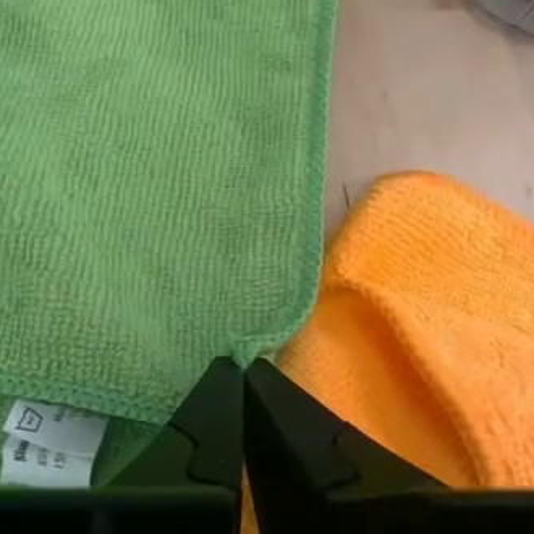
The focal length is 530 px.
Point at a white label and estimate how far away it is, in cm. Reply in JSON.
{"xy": [63, 429], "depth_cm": 11.5}
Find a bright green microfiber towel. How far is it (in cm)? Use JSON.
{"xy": [5, 172], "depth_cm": 13.3}
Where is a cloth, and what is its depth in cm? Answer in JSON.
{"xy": [510, 358], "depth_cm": 12.1}
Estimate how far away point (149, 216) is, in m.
0.136
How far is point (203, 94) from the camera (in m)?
0.150
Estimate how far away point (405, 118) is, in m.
0.164
